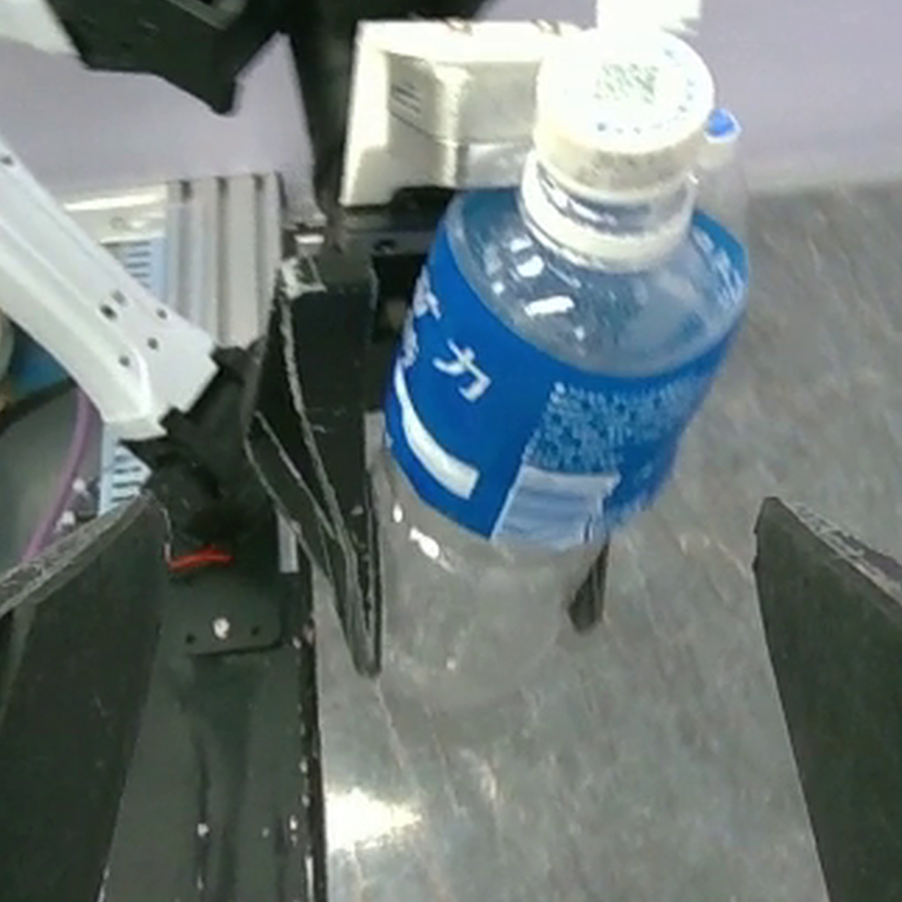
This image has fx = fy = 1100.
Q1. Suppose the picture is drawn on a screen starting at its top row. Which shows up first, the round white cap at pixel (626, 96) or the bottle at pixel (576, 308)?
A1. The round white cap

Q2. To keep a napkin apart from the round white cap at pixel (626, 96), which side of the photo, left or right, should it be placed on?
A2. Left

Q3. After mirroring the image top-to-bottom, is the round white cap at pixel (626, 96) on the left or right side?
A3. Right

